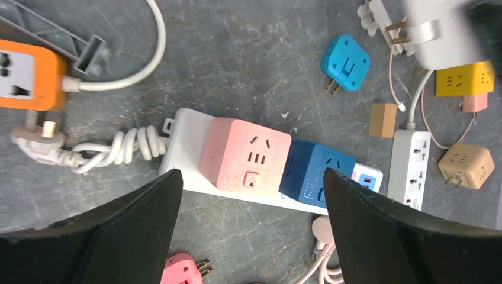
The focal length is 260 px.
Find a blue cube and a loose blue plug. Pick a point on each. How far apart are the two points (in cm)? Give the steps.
Blue cube: pixel (314, 171), depth ≈ 24.3 cm
Loose blue plug: pixel (345, 62), depth ≈ 33.6 cm
Gap across the image ≈ 14.8 cm
Depth gap = 33.6 - 24.3 = 9.3 cm
Straight-line distance = √(gap across the image² + depth gap²) = √(14.8² + 9.3²) = 17.5 cm
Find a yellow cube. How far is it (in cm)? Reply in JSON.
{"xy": [465, 78], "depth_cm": 40.1}
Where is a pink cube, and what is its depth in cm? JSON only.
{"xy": [245, 154], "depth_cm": 21.1}
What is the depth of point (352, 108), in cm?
37.1
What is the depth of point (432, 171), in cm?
47.5
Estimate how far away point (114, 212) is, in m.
0.085
